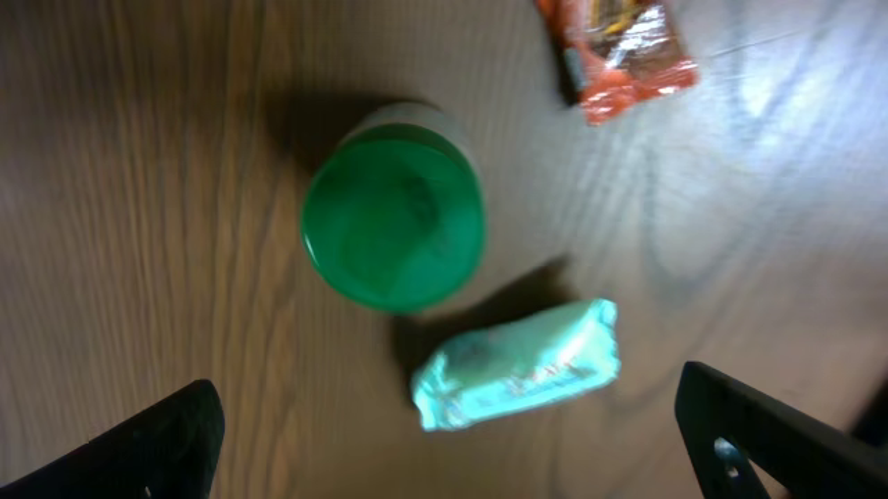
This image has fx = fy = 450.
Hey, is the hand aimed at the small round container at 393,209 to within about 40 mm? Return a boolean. true
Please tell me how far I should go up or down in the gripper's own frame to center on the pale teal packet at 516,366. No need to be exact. down: 8 cm
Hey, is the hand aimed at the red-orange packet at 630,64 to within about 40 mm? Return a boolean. false
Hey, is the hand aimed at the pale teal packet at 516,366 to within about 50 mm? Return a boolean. false
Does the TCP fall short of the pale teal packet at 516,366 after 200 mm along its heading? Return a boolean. false
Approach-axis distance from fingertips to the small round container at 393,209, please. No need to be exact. 7 cm
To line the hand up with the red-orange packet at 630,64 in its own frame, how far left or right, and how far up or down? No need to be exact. right: 8 cm / up: 6 cm
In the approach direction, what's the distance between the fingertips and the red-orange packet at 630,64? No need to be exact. 14 cm
